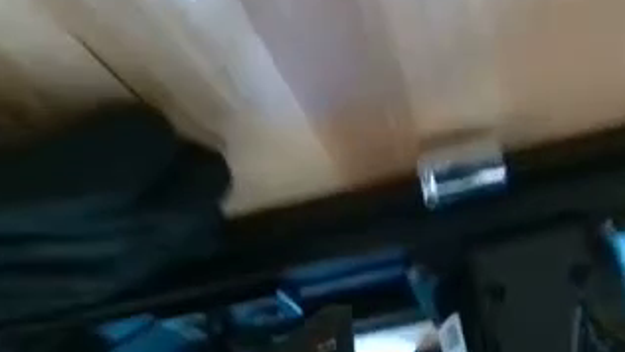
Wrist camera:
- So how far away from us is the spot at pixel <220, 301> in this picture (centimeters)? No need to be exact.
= 18
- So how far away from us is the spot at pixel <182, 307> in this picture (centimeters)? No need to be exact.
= 18
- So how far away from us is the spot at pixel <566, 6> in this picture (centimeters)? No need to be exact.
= 12
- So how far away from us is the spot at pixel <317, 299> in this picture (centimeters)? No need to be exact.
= 19
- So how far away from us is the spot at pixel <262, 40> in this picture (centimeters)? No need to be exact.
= 13
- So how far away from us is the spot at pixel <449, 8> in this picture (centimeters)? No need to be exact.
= 12
